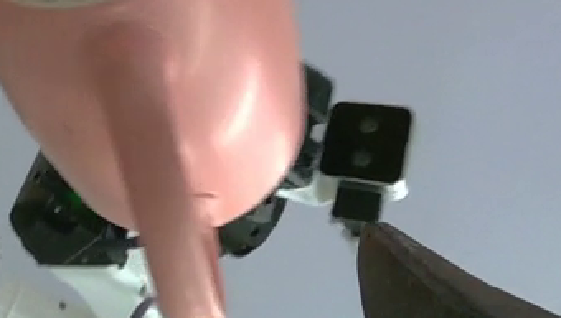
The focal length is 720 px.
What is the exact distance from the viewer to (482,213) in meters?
0.951

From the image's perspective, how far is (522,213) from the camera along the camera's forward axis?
3.148ft

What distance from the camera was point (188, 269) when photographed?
16.0 cm

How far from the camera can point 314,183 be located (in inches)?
14.08

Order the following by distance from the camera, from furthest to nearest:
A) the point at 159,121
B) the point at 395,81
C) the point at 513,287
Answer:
the point at 513,287
the point at 395,81
the point at 159,121

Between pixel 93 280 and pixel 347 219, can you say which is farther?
pixel 93 280

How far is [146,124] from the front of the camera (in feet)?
0.476

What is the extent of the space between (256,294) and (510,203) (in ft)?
1.119

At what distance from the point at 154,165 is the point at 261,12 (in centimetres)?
4.2

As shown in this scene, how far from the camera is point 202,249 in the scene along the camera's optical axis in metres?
0.161

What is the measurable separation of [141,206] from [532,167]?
86.6cm

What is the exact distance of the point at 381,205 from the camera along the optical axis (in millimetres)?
351

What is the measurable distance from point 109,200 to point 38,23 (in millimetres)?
60

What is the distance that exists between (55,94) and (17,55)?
0.012 m

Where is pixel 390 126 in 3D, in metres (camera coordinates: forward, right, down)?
(0.357, 0.051, -0.016)

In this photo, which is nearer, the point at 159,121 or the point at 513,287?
the point at 159,121

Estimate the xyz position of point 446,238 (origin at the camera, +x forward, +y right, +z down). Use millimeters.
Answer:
(950, 205, 100)

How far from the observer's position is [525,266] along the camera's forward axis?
3.201 feet

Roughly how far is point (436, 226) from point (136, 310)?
0.547 meters

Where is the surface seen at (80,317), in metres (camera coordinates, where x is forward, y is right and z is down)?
(0.584, -0.169, 0.133)

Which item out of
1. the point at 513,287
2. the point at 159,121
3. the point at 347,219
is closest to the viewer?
the point at 159,121

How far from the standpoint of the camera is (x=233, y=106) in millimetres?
164
